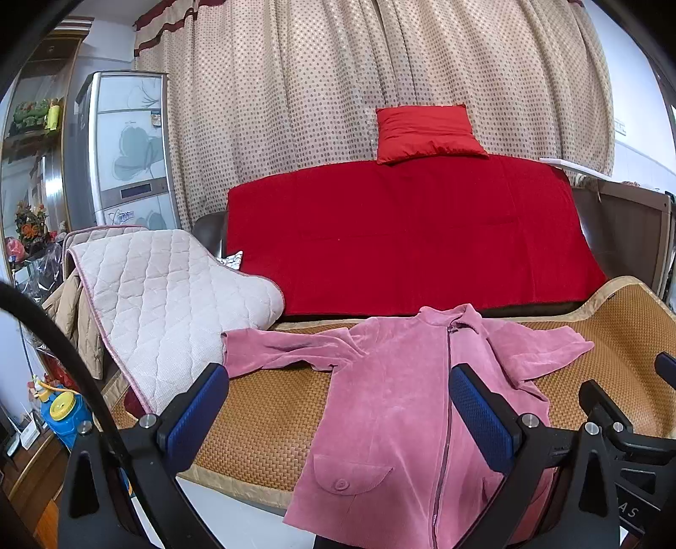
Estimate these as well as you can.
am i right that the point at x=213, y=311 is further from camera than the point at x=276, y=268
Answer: no
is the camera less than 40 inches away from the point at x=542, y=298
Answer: yes
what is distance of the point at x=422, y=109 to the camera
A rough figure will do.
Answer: about 35 inches
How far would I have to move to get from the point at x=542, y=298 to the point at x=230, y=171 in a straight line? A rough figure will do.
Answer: about 56 inches
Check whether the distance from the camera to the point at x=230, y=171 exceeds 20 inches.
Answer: yes
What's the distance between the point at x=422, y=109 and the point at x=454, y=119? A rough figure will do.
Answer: about 6 inches
